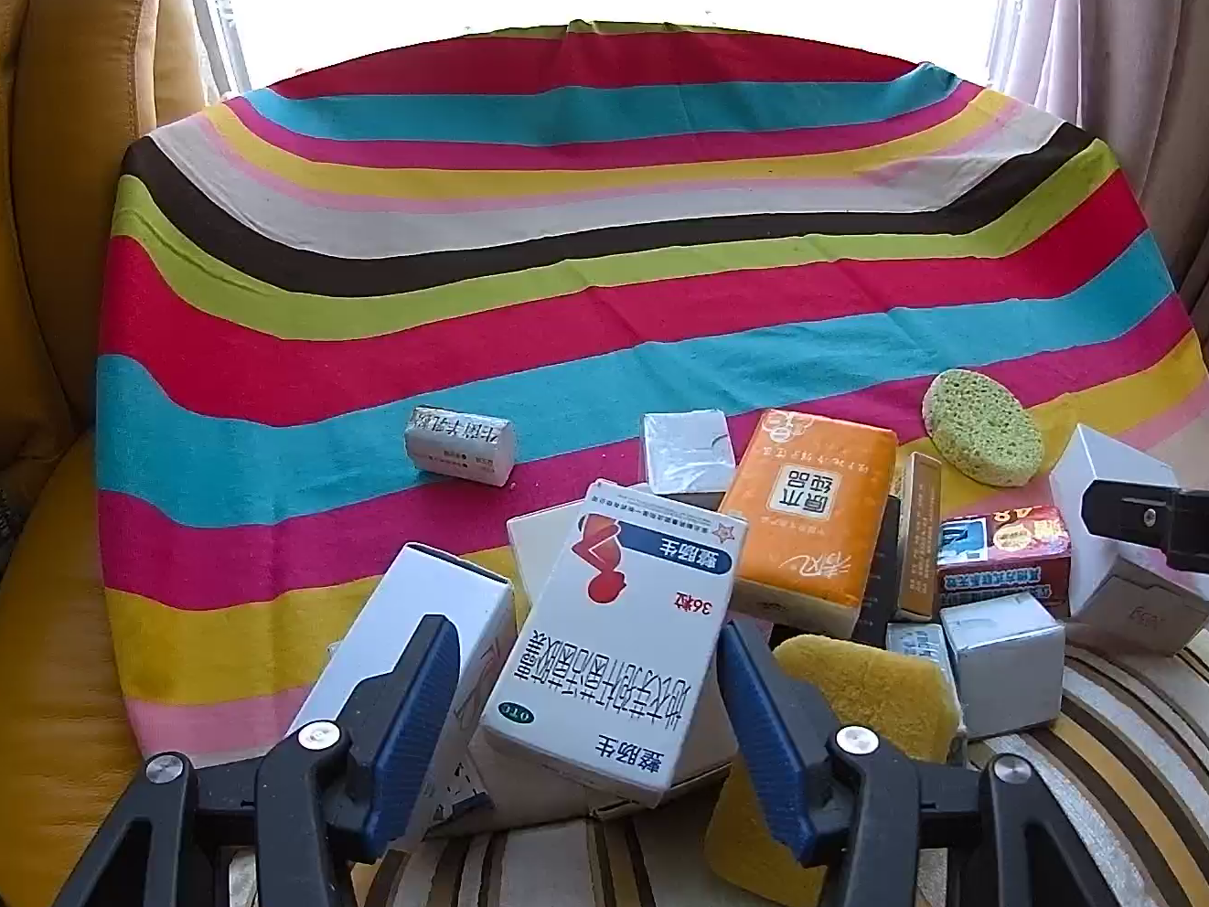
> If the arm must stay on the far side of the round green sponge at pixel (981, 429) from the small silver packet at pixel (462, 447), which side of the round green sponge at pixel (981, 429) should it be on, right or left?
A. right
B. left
A
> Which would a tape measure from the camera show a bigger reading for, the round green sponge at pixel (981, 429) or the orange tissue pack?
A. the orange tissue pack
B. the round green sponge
B
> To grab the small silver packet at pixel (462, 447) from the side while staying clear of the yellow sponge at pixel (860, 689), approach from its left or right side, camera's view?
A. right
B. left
B
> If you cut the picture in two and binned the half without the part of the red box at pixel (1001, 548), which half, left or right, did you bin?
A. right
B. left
B
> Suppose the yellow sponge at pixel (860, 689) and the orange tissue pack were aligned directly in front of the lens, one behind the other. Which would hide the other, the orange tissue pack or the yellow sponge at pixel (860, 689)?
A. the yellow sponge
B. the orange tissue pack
A
